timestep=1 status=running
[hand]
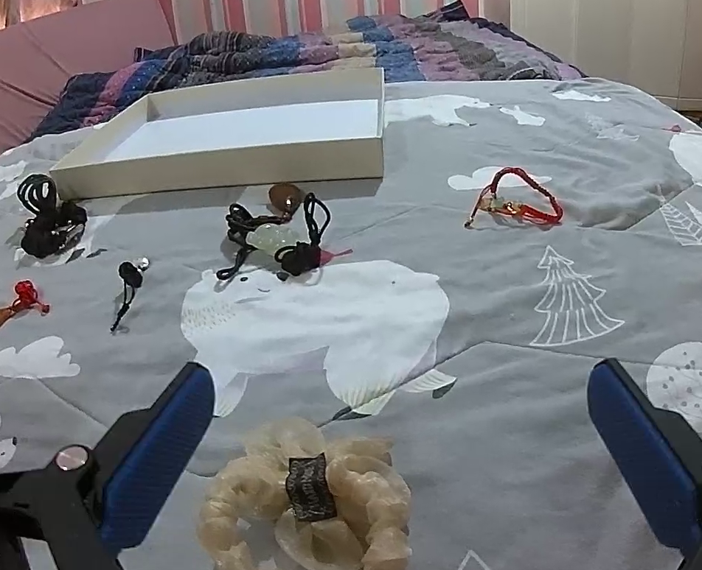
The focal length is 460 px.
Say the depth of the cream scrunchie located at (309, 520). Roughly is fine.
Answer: 144 millimeters.
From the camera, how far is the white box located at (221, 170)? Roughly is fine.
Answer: 358 millimeters.
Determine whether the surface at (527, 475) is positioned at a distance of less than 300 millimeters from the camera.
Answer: Yes.
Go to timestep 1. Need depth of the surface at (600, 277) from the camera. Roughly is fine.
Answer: 236 millimeters.
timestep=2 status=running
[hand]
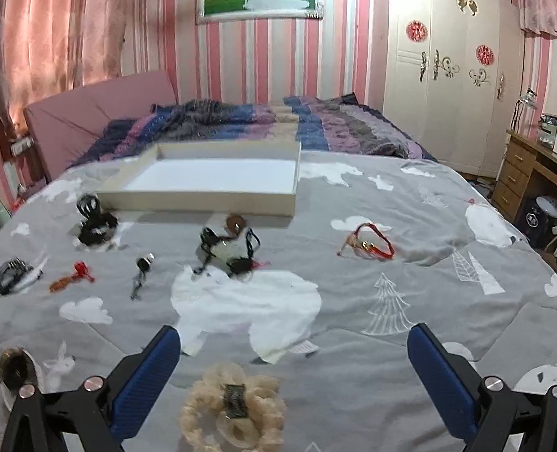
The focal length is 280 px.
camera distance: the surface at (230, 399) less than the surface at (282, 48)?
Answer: Yes.
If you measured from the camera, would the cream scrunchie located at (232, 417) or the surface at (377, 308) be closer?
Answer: The cream scrunchie located at (232, 417).
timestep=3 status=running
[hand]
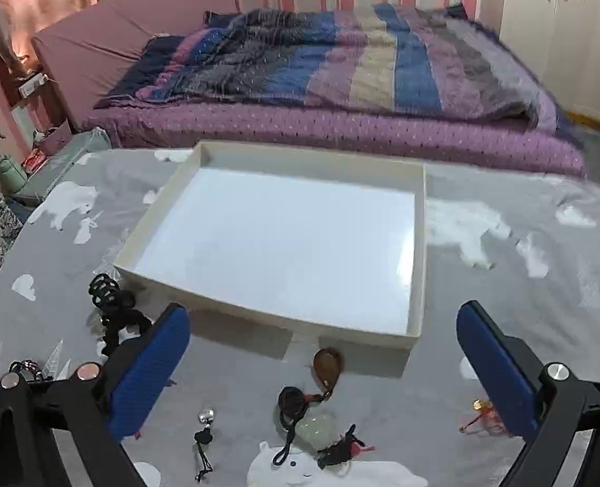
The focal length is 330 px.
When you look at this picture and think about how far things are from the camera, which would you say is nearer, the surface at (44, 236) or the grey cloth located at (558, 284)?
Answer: The grey cloth located at (558, 284).
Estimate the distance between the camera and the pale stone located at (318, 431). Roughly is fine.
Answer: 245 millimeters.
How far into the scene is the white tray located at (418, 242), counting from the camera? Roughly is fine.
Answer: 343 millimeters.
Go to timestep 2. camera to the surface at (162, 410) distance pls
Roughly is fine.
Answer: 158 millimeters.
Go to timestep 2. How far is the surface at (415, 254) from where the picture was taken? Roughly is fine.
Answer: 306 millimeters.
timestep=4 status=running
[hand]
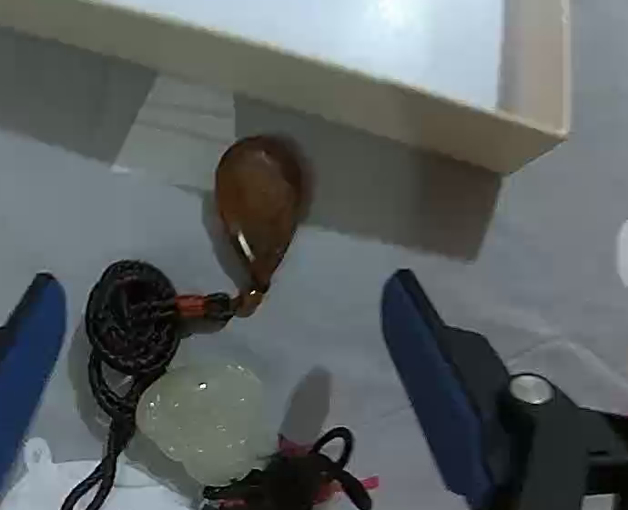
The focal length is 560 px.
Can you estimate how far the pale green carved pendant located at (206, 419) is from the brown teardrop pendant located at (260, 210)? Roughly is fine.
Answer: 58 millimeters.
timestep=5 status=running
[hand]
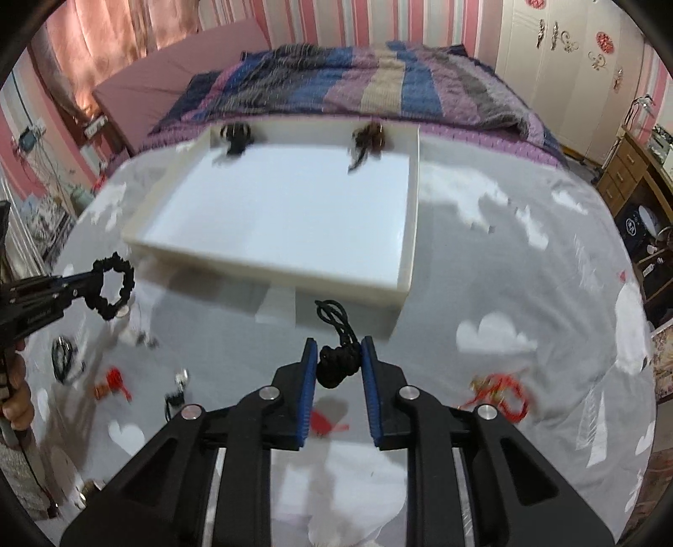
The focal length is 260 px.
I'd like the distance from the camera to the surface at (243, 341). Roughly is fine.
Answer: 201 millimeters.
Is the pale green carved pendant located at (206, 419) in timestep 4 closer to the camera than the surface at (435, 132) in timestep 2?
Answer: Yes.
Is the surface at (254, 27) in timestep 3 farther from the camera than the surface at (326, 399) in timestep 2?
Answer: Yes.
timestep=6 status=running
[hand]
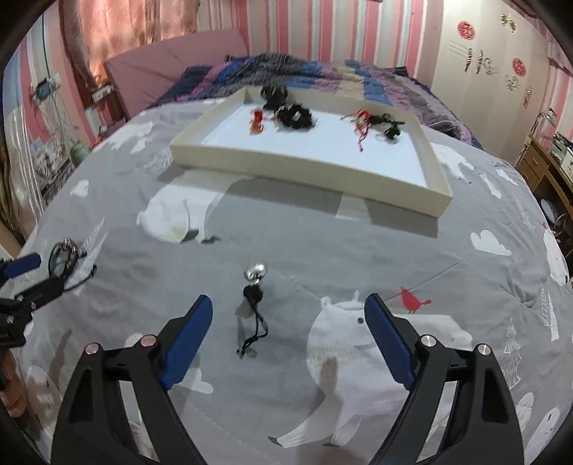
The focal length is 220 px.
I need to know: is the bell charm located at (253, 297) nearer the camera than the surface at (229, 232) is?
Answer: Yes.
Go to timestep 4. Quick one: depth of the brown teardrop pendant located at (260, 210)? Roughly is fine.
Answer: 150 millimeters.
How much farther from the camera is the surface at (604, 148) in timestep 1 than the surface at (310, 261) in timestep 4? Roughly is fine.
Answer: 204 millimeters.
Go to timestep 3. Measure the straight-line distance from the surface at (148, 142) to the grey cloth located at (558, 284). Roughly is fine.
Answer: 1422 millimeters.
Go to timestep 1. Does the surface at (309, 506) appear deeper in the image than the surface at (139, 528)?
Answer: Yes.
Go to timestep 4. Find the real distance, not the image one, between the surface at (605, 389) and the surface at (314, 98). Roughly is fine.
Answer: 137 millimeters.
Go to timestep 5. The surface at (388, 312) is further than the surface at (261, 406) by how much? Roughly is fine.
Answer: 140 millimeters.
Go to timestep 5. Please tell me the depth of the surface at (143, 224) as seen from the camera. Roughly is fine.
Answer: 267 millimeters.
